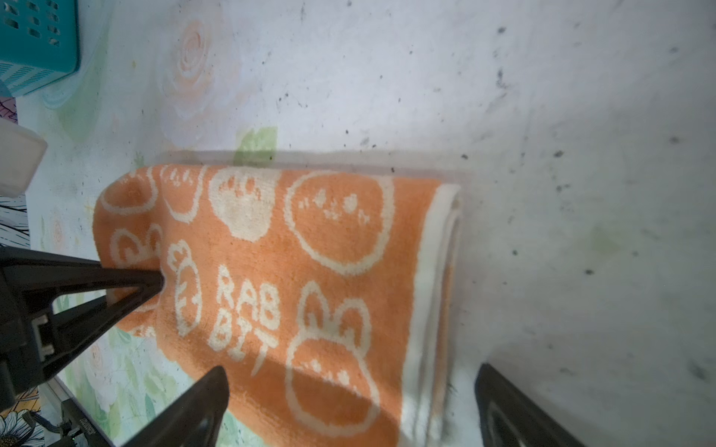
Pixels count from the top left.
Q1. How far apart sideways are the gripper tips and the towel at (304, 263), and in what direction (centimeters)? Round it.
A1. left: 2 cm

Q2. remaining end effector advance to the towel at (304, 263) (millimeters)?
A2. 38 mm

